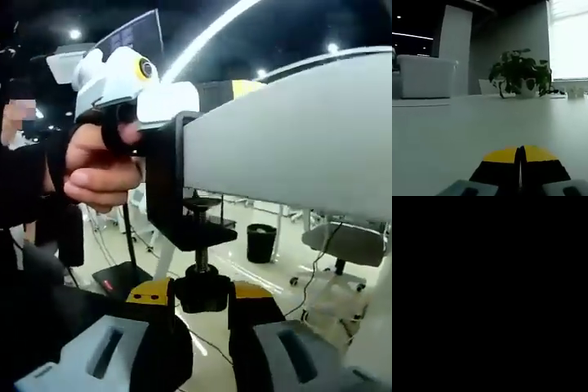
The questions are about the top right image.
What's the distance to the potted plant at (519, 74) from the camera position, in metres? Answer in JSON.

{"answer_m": 0.888}

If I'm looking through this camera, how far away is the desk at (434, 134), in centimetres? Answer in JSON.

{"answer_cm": 23.0}

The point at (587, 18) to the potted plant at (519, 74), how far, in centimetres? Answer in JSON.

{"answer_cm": 196.5}

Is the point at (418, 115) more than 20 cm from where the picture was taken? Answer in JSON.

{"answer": true}

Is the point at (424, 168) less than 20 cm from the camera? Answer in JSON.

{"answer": true}

